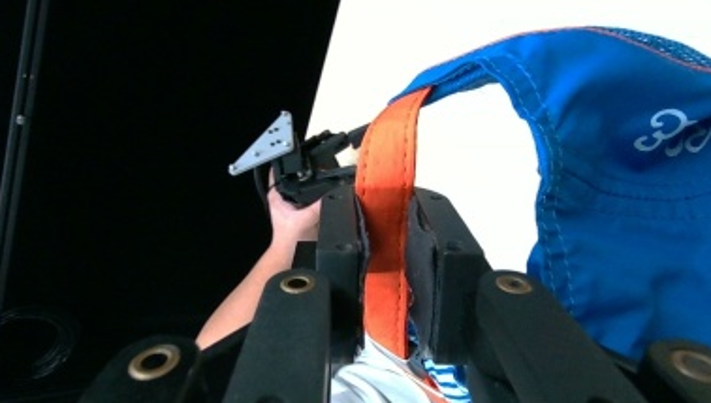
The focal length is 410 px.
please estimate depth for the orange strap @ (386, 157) 11.3 cm.
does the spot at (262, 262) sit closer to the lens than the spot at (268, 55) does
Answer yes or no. Yes.
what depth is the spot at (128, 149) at 112.9 cm.
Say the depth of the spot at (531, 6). 39.0 cm.
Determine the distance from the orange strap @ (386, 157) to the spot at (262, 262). 44.7 cm.
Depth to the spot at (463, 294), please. 7.9 cm.
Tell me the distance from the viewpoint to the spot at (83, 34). 97.9 cm.
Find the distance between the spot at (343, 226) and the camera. 8.7 cm.
